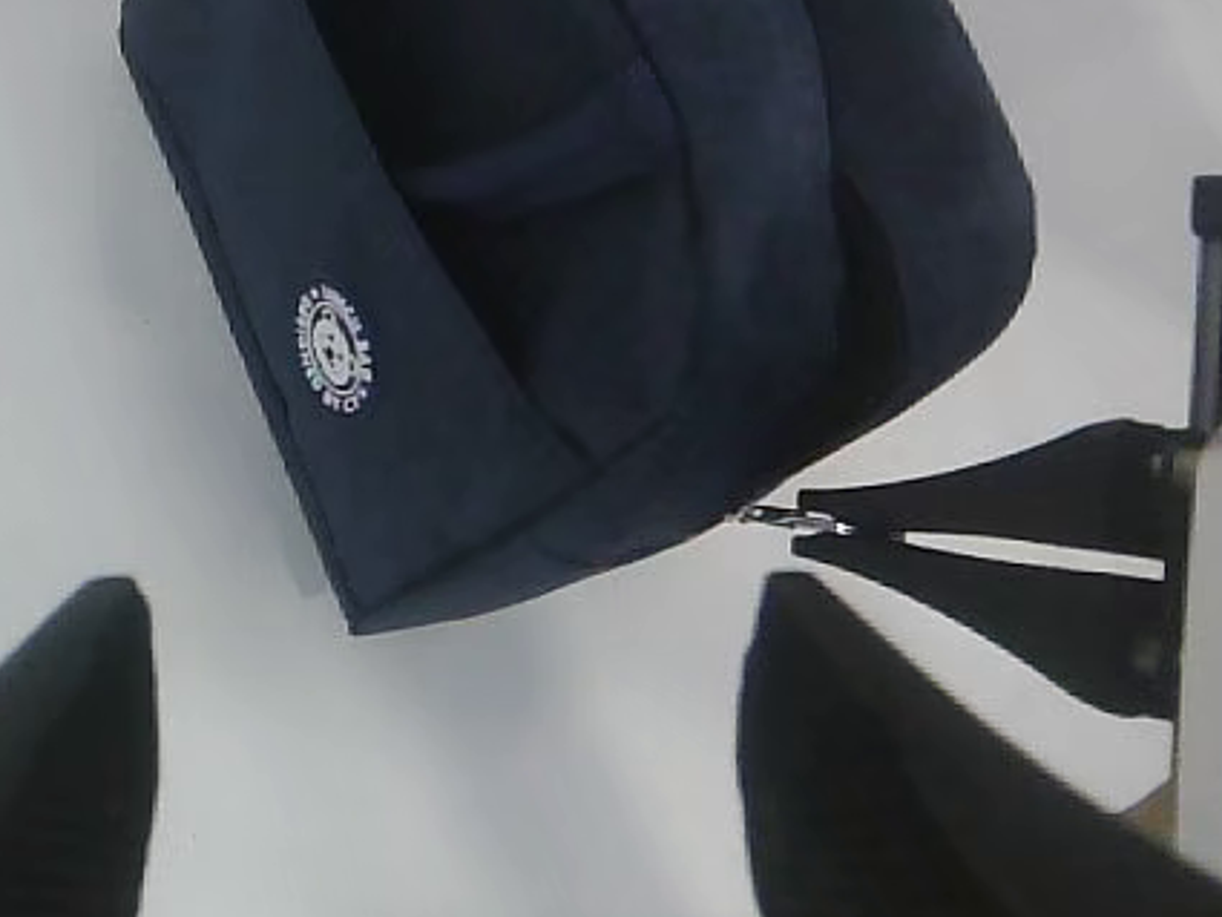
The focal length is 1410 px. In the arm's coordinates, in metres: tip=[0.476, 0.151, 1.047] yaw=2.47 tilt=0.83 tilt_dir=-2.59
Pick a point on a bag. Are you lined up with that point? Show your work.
Bag: at (562, 84)
Where the gripper would land, going straight down: (47, 824)
Error right in the picture ≈ 0.064 m
Error up in the picture ≈ 0.132 m
Picture right, in the arm's axes = (cos(yaw), sin(yaw)) = (cos(2.47), sin(2.47)) = (-0.783, 0.622)
Picture up, in the arm's axes = (-sin(yaw), cos(yaw)) = (-0.622, -0.783)
Move = error right × picture right + error up × picture up = 0.064 × (-0.783, 0.622) + 0.132 × (-0.622, -0.783) = (-0.132, -0.064) m
Goal = tip + move = (0.476, 0.151) + (-0.132, -0.064) = (0.344, 0.087) m
Length of the move = √((-0.132)² + (-0.064)²) = 0.147 m
Lined up (within 0.02 m)? 0.147 ≥ 0.02, so no
